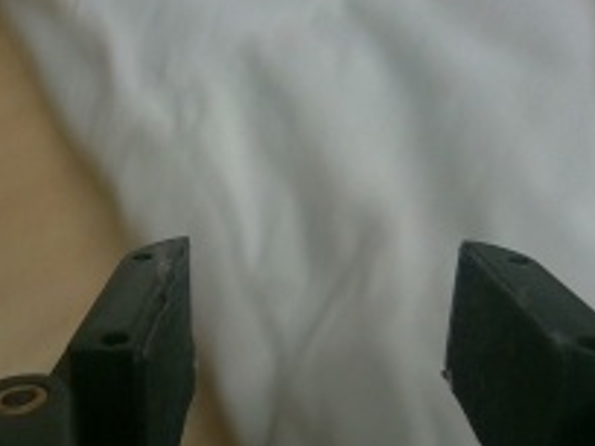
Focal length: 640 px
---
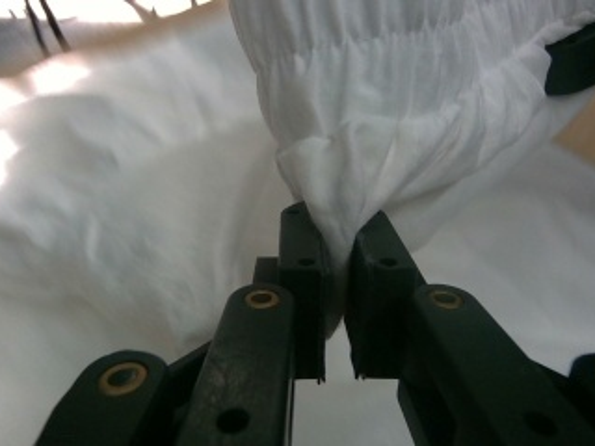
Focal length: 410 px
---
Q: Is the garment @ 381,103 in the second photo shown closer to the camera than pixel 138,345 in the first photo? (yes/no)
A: no
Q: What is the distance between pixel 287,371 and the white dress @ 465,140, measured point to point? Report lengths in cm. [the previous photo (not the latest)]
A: roughly 9.6 cm
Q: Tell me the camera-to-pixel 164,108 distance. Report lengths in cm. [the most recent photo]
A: roughly 35.1 cm
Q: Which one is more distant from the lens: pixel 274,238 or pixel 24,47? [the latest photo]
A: pixel 24,47
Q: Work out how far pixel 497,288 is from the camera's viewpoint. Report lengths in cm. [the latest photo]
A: roughly 25.6 cm
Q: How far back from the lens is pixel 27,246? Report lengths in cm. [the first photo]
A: roughly 17.1 cm
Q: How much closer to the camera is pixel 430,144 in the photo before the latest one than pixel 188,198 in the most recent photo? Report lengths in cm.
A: 9.1 cm
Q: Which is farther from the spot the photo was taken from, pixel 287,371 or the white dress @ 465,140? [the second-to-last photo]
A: the white dress @ 465,140
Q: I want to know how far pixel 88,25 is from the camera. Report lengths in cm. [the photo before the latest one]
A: roughly 21.9 cm
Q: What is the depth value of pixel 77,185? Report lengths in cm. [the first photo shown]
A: roughly 18.4 cm
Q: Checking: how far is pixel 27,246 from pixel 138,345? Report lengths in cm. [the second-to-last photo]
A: roughly 11.2 cm
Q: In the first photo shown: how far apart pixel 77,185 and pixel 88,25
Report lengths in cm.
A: roughly 6.7 cm
